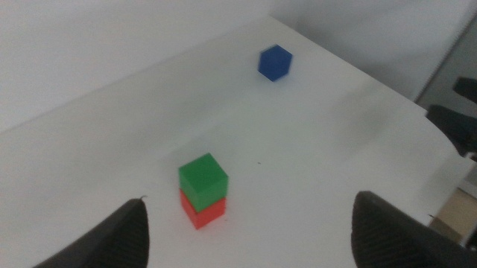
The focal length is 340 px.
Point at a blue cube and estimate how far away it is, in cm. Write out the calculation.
Pixel: (276, 56)
Edges: (265, 76), (283, 48)
Size in the image = sqrt((283 - 265)**2 + (76 - 48)**2) = 33 px
Actual size ~ 6.9 cm
Depth = focal length * actual size / size in the image = 340 * 6.9 / 33 = 71.1 cm
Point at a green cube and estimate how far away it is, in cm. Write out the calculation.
Pixel: (204, 178)
Edges: (192, 162), (215, 201)
Size in the image = sqrt((215 - 192)**2 + (201 - 162)**2) = 45 px
Actual size ~ 6.3 cm
Depth = focal length * actual size / size in the image = 340 * 6.3 / 45 = 47.6 cm
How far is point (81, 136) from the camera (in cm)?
61.4
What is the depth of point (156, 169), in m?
0.580
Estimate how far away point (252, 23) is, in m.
0.895
